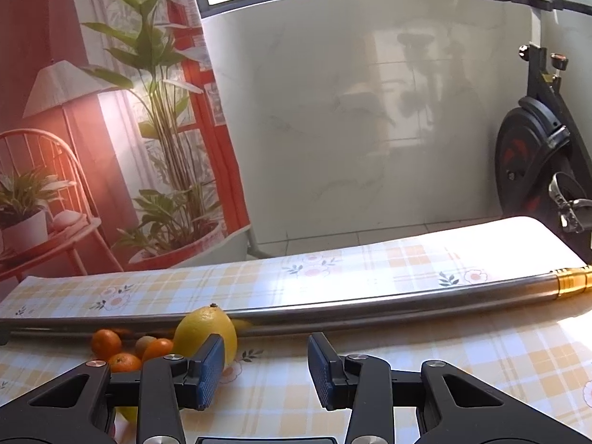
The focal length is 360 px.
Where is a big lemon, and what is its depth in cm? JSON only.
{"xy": [207, 321], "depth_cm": 28.7}
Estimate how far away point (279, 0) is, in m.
1.021
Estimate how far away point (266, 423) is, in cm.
25.0
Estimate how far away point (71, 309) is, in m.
0.457
